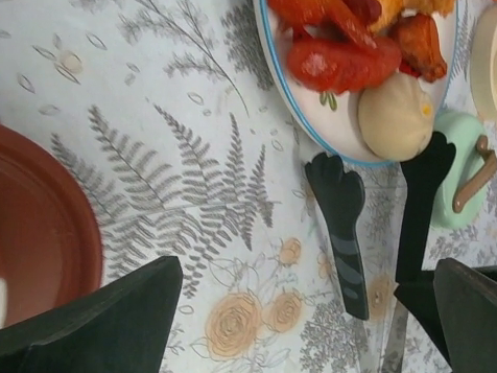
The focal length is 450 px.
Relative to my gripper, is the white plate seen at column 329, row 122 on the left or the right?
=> Right
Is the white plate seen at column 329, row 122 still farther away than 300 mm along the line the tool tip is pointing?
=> No
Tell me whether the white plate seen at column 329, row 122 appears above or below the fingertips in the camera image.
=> Above
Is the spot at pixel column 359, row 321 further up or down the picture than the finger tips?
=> Down
